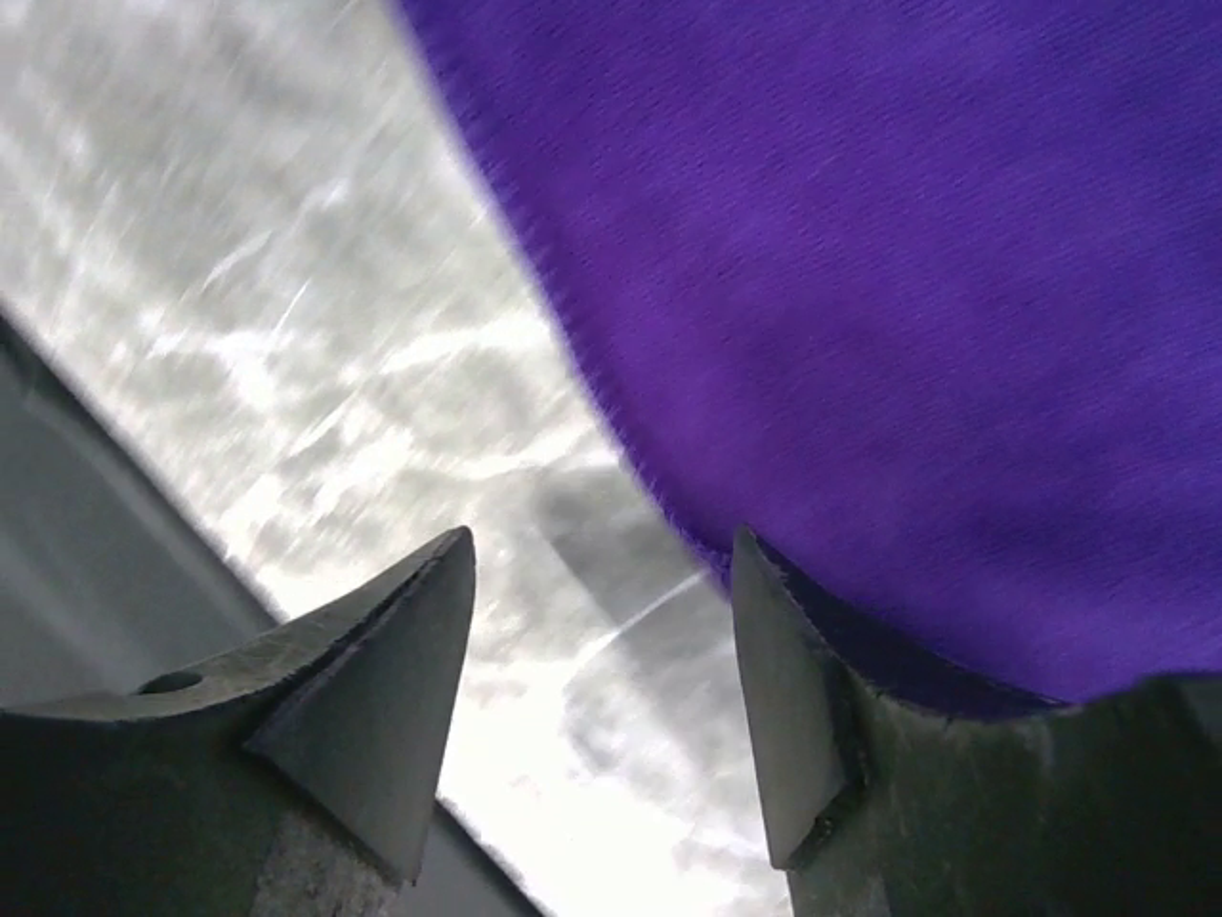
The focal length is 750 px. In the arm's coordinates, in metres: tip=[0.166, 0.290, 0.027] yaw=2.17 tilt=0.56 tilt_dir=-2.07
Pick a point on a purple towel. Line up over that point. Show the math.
Purple towel: pixel (875, 258)
Where the gripper would land: (623, 512)
Error right in the image ≈ 0.047 m
Error up in the image ≈ 0.056 m
Image right, in the arm's axes = (cos(yaw), sin(yaw)) = (cos(2.17), sin(2.17)) = (-0.564, 0.826)
Image up, in the arm's axes = (-sin(yaw), cos(yaw)) = (-0.826, -0.564)
Move = error right * image right + error up * image up = 0.047 * (-0.564, 0.826) + 0.056 * (-0.826, -0.564) = (-0.073, 0.007) m
Goal = tip + move = (0.166, 0.290) + (-0.073, 0.007) = (0.093, 0.297) m
Distance to move = sqrt((-0.073)^2 + 0.007^2) = 0.073 m
Lined up to begin with (within 0.02 m)? 0.073 >= 0.02, so no
